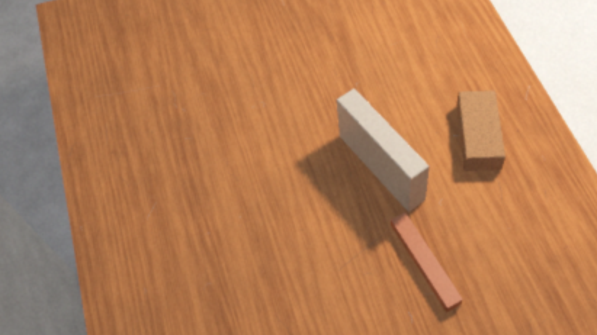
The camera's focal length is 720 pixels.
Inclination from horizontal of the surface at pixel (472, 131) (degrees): 1
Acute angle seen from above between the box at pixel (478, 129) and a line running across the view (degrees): 89
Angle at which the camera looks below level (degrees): 59
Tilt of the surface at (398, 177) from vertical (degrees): 1
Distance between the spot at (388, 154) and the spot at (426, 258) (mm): 87
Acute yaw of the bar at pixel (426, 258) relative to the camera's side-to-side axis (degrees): 64
